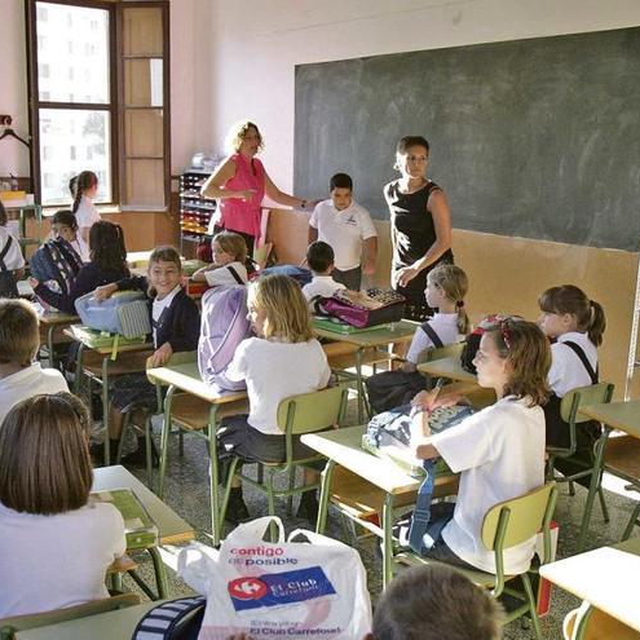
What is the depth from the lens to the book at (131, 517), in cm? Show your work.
Edge pixels: (110, 490), (149, 548)
True size parallel to the image plane: about 17.7 cm
Size in pixels = sqrt((149 - 110)^2 + (548 - 490)^2) = 70 px
Focal length: about 900 px
Depth = focal length * true size / size in pixels = 900 * 17.7 / 70 = 227.6 cm
